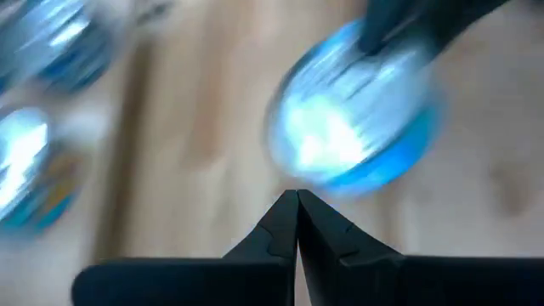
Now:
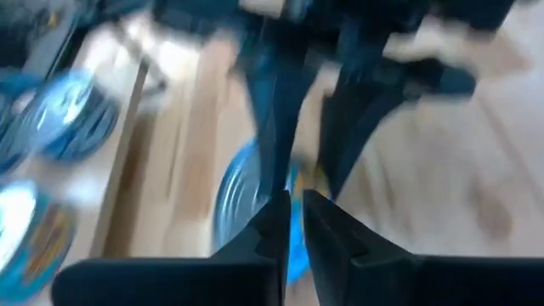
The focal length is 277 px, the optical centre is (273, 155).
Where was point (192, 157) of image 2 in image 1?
[203, 97]
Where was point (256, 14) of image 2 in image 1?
moved
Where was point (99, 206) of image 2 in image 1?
[105, 146]
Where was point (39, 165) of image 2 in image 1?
[32, 93]
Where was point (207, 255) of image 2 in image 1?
[219, 204]
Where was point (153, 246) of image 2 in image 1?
[161, 189]
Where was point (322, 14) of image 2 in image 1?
moved
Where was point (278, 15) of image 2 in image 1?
moved
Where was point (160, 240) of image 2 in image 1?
[168, 184]
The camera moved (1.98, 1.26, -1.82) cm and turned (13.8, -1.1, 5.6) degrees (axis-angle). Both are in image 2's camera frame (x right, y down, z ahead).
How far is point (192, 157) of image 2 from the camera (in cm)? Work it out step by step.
In image 1: (203, 97)
Lens distortion: small
With the camera's turn undone = (203, 97) rotated by (-13.8, 1.1, -5.6) degrees = (208, 171)
Parallax in x = 208 - 192 = 16 px
Pixels from centre = 208 - 273 = -65 px
Depth = (focal length * move right - pixels from centre * move ahead) / parallax = (277 * 1.98 - (-65) * (-1.82)) / 16 = (548.46 - 118.3) / 16 = 430.16 / 16 = 26.9 cm
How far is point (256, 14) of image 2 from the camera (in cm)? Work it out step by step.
In image 1: it moved, so can't triangulate
Depth ≈ 11.1 cm
